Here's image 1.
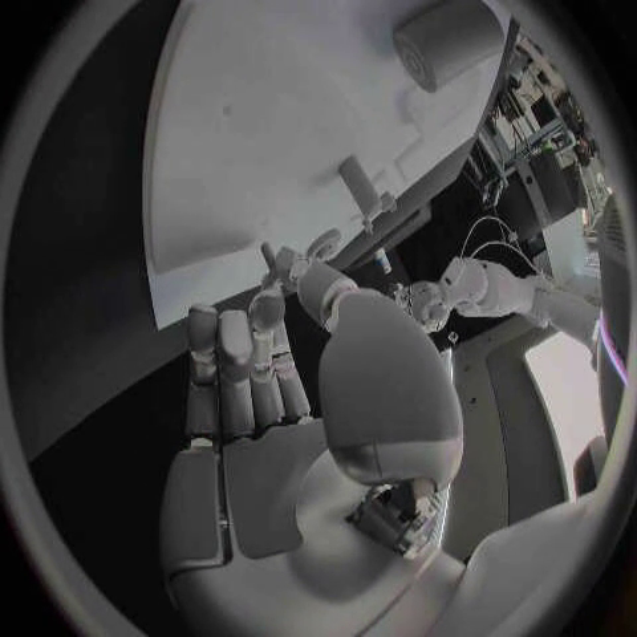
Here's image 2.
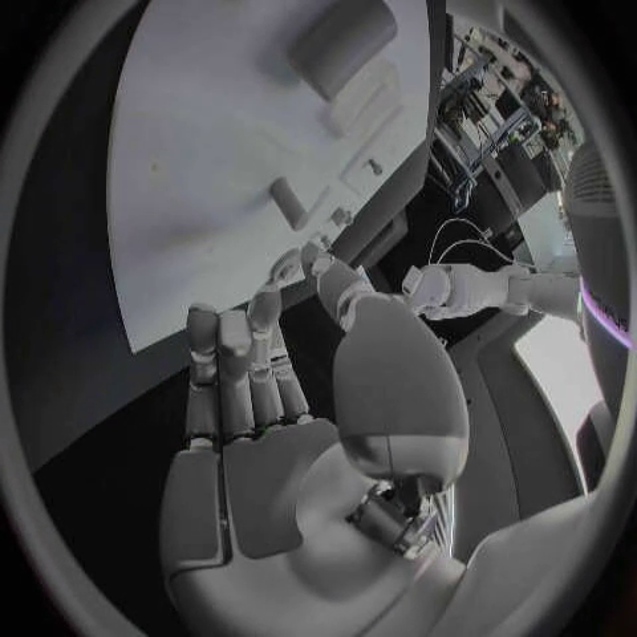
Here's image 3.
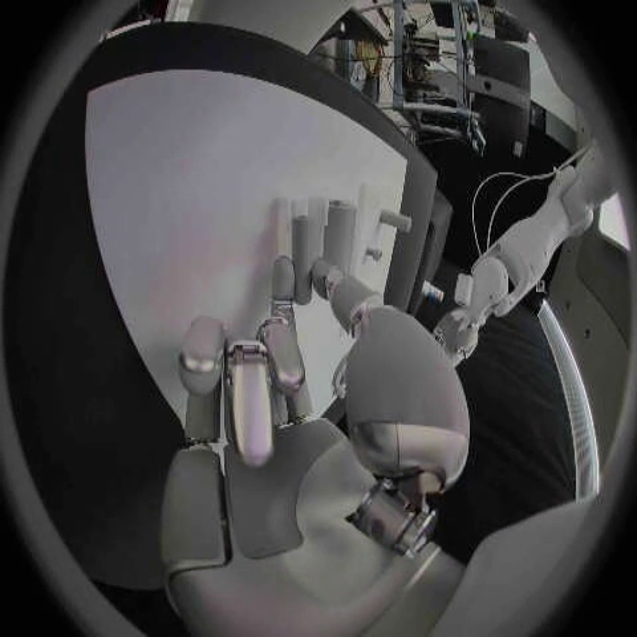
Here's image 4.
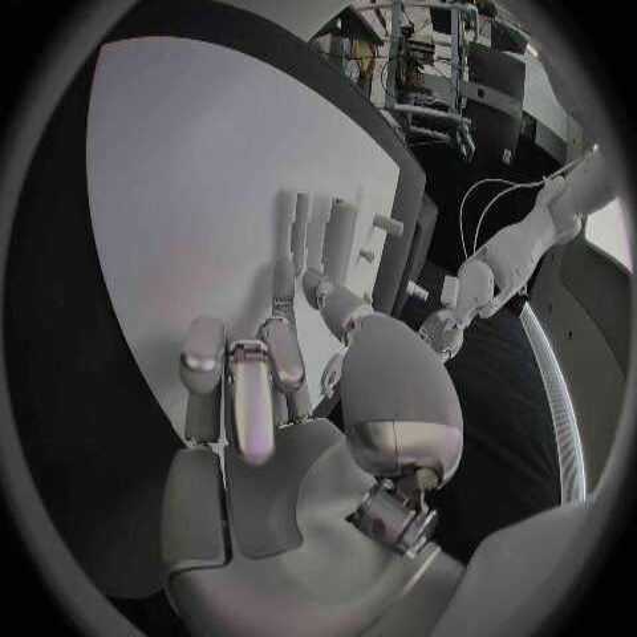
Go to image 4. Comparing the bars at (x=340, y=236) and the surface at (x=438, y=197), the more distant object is the surface at (x=438, y=197).
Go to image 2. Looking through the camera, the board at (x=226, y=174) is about 102 millimetres away.
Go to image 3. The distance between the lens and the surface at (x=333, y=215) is 130 millimetres.
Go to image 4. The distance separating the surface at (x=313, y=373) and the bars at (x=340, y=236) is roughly 180 millimetres.
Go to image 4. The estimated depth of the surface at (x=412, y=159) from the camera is 304 millimetres.
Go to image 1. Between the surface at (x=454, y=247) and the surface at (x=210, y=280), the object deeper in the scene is the surface at (x=454, y=247).
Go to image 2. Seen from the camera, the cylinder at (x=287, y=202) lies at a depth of 127 millimetres.
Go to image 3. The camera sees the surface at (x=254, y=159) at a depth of 91 millimetres.
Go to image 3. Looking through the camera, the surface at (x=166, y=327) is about 87 millimetres away.
